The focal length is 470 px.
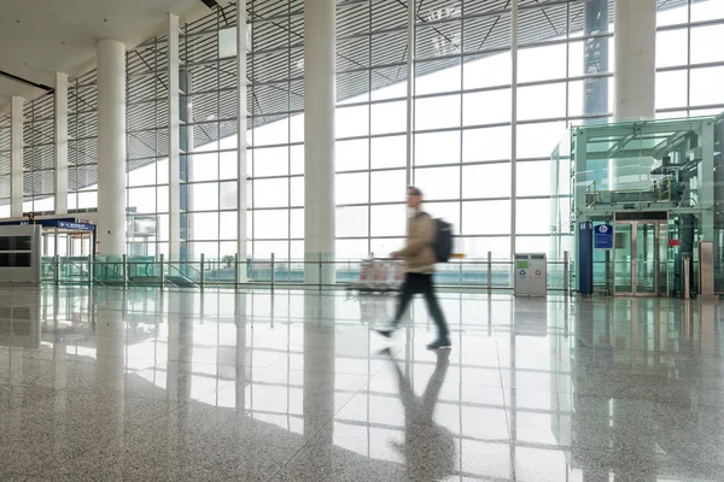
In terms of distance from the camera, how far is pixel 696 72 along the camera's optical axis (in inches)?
736

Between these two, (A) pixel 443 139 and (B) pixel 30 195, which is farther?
(B) pixel 30 195

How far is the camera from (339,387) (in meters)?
3.59

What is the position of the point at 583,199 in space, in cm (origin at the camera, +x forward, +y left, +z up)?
(1294, -612, 115)

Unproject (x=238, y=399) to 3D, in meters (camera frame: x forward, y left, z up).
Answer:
(3.27, 0.86, -1.11)

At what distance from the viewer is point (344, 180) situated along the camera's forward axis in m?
23.3

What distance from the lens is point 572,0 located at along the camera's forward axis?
2077 cm

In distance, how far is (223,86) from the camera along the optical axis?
2608 cm

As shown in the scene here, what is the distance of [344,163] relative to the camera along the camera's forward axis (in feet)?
76.7

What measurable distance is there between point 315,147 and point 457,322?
11950 millimetres

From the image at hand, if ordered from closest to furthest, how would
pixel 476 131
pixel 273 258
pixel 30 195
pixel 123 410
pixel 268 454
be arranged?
pixel 268 454
pixel 123 410
pixel 273 258
pixel 476 131
pixel 30 195

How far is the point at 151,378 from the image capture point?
12.6ft

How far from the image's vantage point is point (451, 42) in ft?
73.5

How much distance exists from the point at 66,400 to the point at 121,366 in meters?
1.02

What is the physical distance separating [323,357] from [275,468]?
2.50m

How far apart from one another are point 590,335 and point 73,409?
18.7ft

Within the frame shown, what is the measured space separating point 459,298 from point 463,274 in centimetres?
584

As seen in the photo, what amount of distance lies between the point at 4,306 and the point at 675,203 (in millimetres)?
16167

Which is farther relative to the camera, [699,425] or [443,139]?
[443,139]

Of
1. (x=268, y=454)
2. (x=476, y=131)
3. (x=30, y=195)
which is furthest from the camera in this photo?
(x=30, y=195)

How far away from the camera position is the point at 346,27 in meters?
23.9

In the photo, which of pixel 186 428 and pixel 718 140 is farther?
pixel 718 140

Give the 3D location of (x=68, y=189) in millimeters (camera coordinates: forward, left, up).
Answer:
(29312, 18395, 3211)
